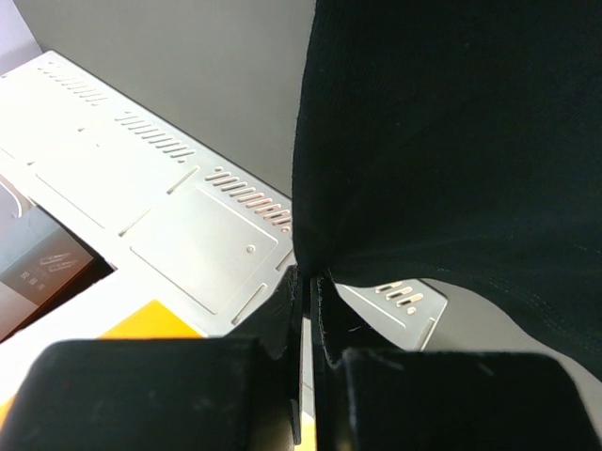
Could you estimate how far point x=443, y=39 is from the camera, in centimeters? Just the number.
10.1

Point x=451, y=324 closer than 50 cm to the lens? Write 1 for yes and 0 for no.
1

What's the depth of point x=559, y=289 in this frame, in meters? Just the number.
0.149

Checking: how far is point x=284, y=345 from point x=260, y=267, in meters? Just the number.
0.128

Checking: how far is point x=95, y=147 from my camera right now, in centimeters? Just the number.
22.9

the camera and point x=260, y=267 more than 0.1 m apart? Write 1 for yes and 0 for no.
1

